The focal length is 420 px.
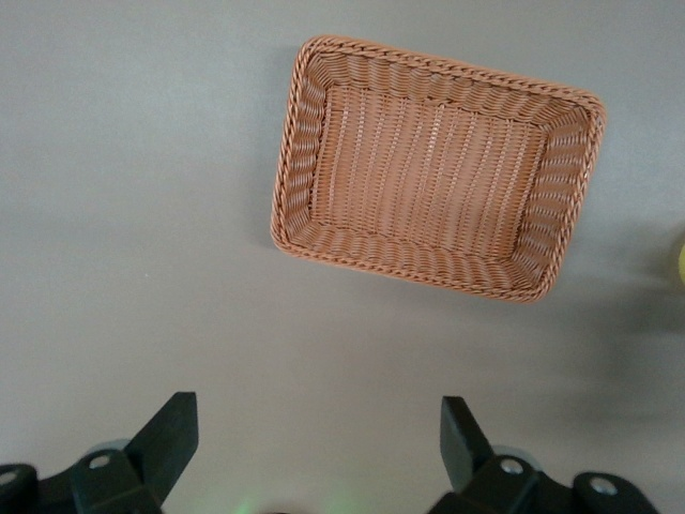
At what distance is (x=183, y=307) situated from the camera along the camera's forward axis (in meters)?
0.579

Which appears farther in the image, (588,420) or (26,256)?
(588,420)

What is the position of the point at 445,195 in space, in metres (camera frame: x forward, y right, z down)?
(0.529, 0.128, -0.084)

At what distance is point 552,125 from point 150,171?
1.653ft

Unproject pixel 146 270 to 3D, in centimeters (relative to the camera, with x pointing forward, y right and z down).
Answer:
(56.7, -27.4, 1.2)

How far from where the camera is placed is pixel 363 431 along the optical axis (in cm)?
62.0

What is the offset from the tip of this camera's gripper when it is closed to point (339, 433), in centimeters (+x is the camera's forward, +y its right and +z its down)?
(45.8, 0.1, 19.6)

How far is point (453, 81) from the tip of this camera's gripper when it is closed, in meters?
0.411

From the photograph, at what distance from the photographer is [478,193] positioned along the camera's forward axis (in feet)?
1.729

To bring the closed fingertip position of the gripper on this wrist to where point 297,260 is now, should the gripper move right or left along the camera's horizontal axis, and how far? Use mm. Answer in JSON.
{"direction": "left", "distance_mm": 55}

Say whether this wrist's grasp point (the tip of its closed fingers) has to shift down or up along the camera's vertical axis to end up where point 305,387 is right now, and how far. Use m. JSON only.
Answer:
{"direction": "down", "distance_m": 0.121}

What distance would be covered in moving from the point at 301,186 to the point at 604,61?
0.391m

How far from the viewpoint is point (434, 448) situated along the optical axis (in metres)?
0.624

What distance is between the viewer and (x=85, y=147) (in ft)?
1.732

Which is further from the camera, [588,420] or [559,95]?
[588,420]

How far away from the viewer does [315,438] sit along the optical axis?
2.051ft

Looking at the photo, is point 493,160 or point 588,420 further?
point 588,420

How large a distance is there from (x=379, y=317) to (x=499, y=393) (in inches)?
8.30

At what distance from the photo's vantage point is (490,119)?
0.503 meters

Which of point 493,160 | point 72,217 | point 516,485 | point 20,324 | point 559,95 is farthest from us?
point 20,324

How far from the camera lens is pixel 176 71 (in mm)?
503

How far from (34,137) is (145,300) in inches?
9.78

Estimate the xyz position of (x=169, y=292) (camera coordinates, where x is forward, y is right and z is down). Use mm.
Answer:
(574, -245, 43)

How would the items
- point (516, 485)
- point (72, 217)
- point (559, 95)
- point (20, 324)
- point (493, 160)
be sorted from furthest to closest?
point (20, 324), point (72, 217), point (493, 160), point (559, 95), point (516, 485)

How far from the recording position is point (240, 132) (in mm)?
519

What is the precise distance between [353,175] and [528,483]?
45.8cm

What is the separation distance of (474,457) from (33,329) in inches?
26.87
